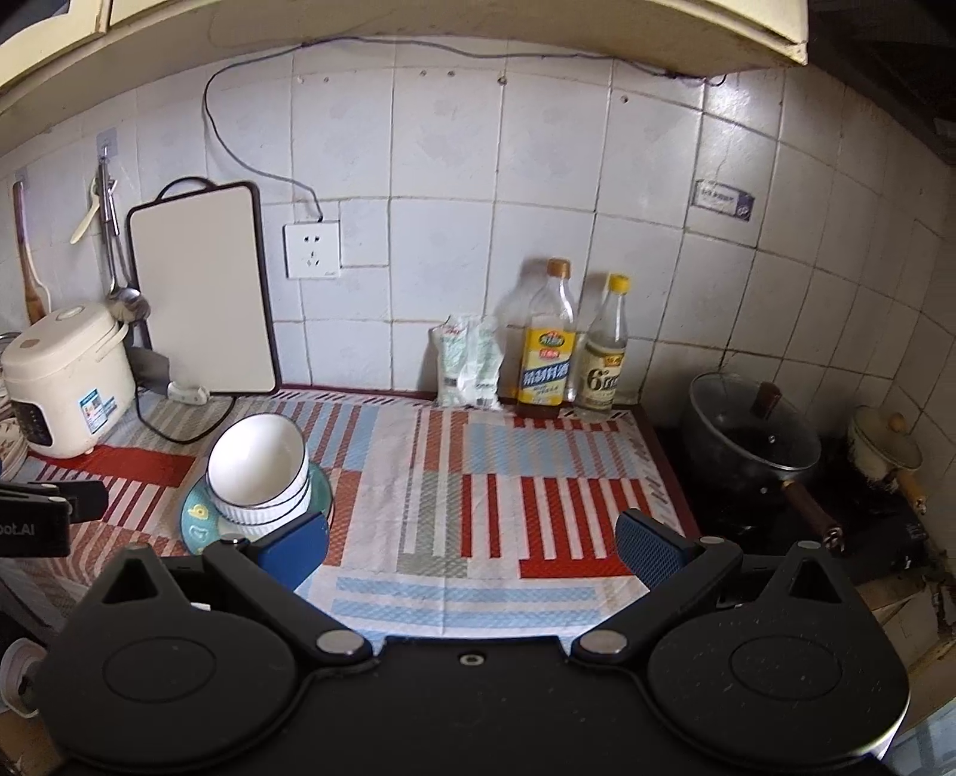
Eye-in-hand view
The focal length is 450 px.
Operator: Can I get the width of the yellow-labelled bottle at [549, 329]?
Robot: 0.073 meters
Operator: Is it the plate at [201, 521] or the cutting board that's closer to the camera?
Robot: the plate
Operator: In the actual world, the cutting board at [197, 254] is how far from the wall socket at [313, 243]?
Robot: 0.205 meters
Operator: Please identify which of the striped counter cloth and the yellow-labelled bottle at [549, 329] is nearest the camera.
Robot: the striped counter cloth
